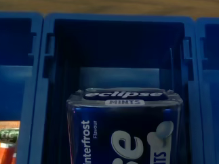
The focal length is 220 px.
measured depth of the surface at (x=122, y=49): 187 mm
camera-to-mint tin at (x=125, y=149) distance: 70 mm
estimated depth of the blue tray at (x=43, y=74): 142 mm
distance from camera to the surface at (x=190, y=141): 126 mm
